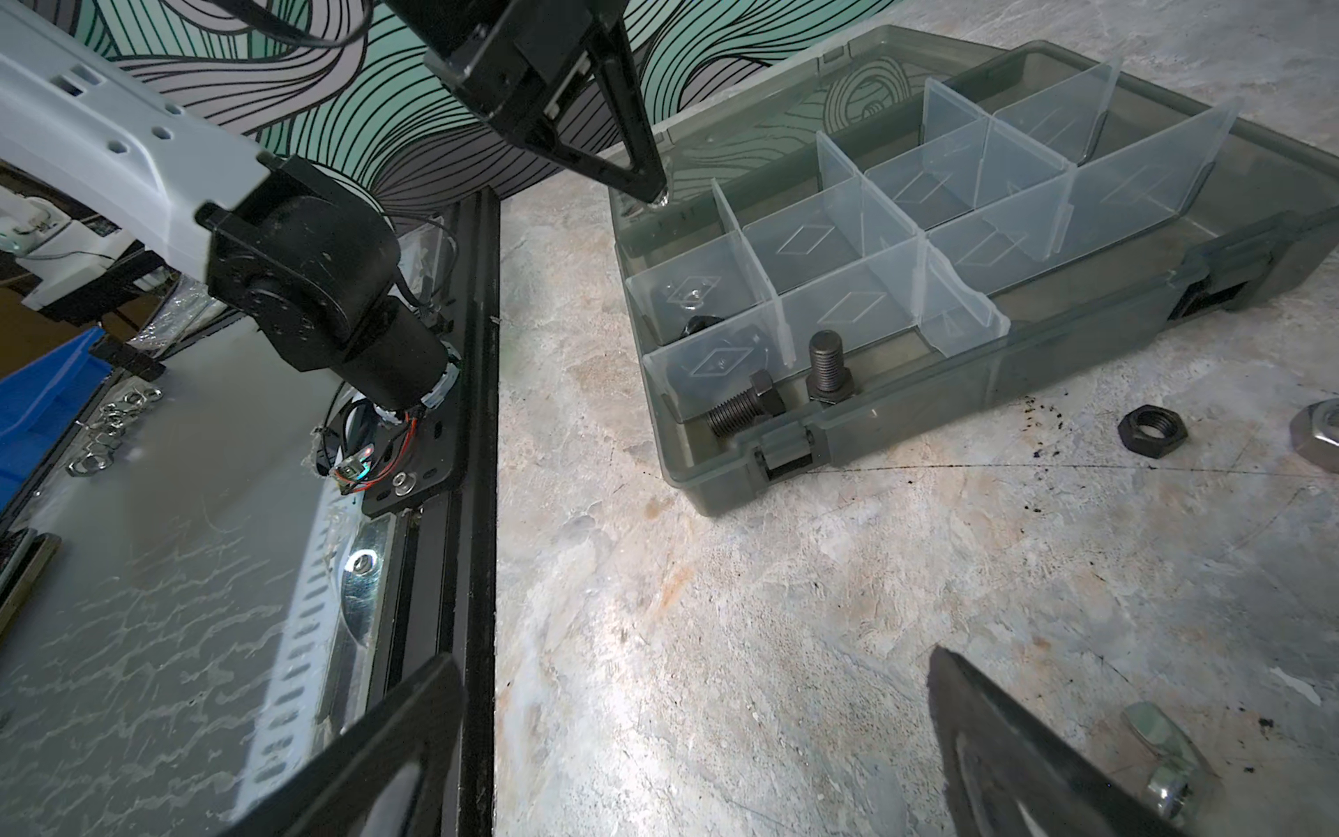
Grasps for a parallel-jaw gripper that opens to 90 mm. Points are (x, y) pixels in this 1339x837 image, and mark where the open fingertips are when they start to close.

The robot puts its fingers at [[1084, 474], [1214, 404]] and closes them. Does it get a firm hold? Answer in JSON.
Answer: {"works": true}

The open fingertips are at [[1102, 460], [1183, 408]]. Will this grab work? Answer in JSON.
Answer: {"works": true}

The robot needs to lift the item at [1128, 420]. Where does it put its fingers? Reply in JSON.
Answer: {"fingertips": [[1075, 457], [1220, 415]]}

